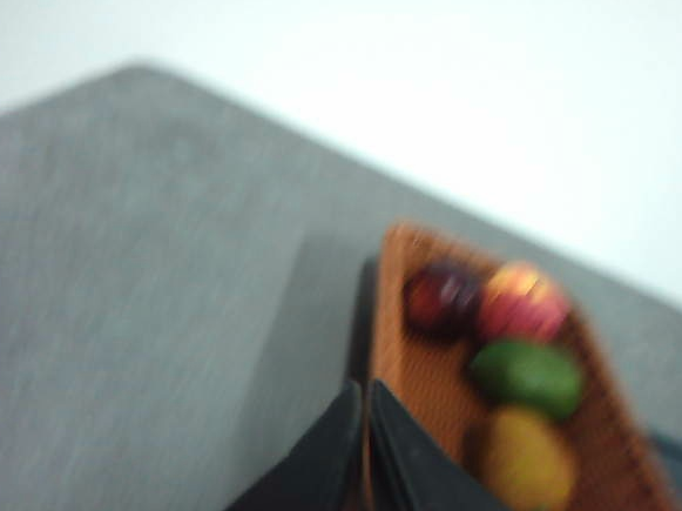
<question>Relative to where the hand is now, is the green fruit seen at (519,372) left or right?</question>
<answer>right</answer>
<question>Relative to where the hand is now, is the yellow fruit seen at (527,466) left or right?</question>
<answer>right</answer>
<question>How far must I push the gripper forward so the fingertips line up with the green fruit seen at (519,372) (centimetres)? Number only.</question>
<answer>21.7</answer>
<question>How far does the yellow fruit seen at (527,466) lie from the point of view of this shot (centimetres)? Number only.</question>
<answer>29.7</answer>
